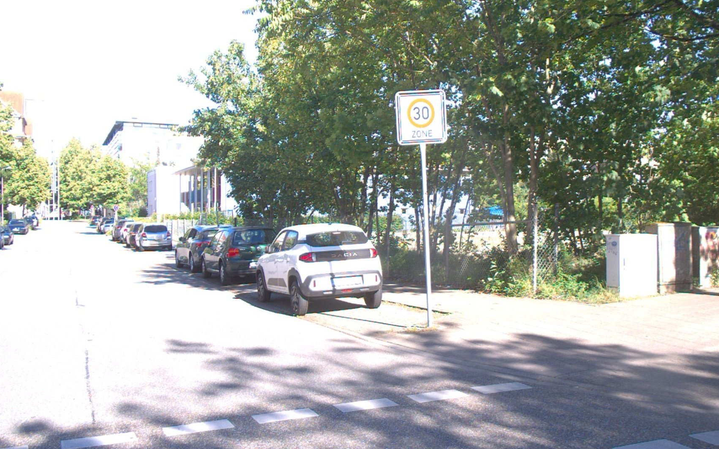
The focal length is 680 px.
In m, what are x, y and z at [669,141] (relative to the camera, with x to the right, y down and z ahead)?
(5.72, -1.47, 12.49)

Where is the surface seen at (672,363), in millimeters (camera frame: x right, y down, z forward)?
(3227, 1364, 6967)

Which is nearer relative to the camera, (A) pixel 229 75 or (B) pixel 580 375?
(B) pixel 580 375

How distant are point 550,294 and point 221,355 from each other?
6.04 m

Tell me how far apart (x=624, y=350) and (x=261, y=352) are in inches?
164

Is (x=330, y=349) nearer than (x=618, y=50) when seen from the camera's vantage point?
Yes

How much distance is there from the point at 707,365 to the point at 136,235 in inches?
1521

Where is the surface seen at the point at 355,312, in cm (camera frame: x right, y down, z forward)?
(-6, 142, 1153)

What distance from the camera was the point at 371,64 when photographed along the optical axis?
1662 centimetres

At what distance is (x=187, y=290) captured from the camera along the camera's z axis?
1646 cm

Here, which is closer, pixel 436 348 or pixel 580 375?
pixel 580 375

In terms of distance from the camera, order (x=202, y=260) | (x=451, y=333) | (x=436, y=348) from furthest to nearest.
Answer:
1. (x=202, y=260)
2. (x=451, y=333)
3. (x=436, y=348)

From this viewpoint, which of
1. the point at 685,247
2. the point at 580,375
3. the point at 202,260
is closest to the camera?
the point at 580,375

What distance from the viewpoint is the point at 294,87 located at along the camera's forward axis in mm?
21866

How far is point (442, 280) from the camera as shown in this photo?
15.0m

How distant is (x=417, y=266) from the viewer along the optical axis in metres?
16.4

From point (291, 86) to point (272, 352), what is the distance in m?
16.2

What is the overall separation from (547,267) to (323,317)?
13.6 ft

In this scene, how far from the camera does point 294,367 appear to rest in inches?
291

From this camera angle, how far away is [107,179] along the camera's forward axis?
6660 centimetres

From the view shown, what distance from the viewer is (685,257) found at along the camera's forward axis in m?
11.4

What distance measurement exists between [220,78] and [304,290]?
18.6 metres

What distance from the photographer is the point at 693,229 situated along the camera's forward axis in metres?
11.6
